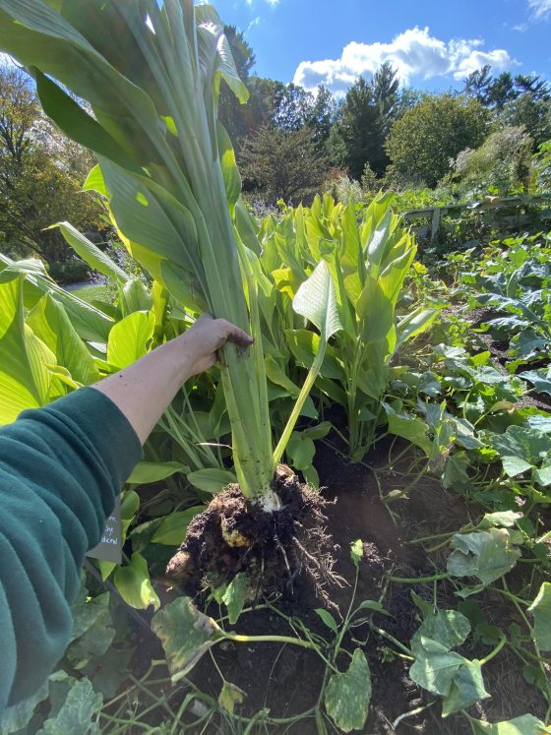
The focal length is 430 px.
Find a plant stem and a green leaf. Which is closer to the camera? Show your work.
Plant stem: pixel (269, 640), depth ≈ 88.0 cm
Green leaf: pixel (62, 339), depth ≈ 97.9 cm
Compare the depths: 88.0 < 97.9
Closer to the camera: plant stem
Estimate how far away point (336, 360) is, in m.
1.286
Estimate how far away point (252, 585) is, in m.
0.918
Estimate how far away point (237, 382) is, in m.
0.895
